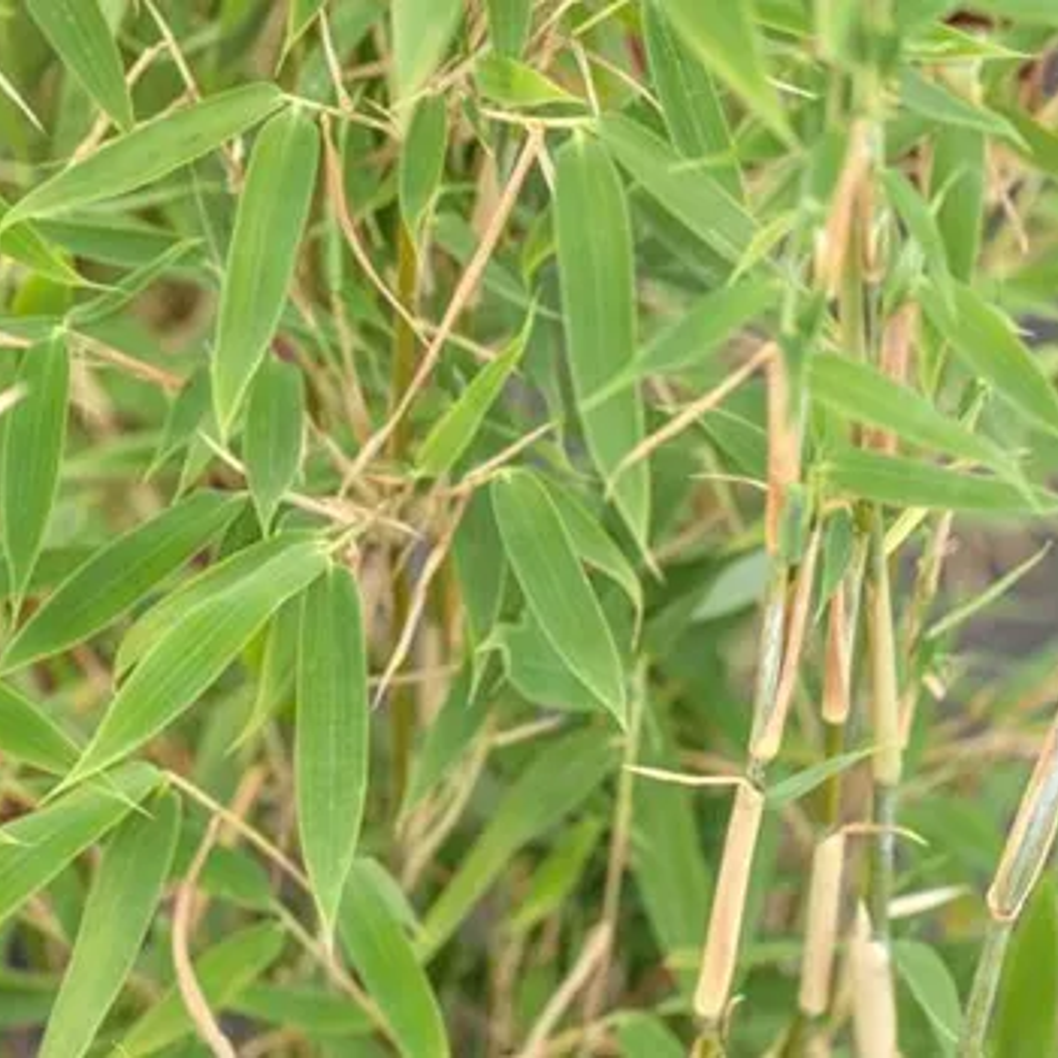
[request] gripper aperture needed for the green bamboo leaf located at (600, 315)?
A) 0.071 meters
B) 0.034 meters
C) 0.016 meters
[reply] C
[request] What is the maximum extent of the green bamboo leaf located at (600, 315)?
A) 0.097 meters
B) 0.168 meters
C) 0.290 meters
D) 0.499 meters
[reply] A
